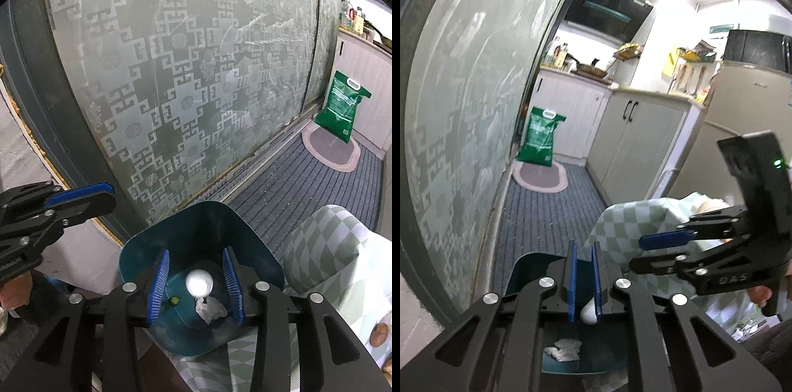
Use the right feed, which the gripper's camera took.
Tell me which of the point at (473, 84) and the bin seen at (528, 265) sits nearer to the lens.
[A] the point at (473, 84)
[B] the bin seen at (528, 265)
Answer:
A
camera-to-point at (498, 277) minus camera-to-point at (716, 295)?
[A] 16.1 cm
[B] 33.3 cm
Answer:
B
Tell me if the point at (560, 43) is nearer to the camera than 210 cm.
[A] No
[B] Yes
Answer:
B
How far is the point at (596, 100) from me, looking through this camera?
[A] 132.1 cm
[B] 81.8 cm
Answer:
A
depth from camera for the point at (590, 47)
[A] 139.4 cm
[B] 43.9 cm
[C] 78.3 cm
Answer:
A
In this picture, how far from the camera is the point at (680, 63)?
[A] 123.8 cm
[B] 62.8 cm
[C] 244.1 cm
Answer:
A
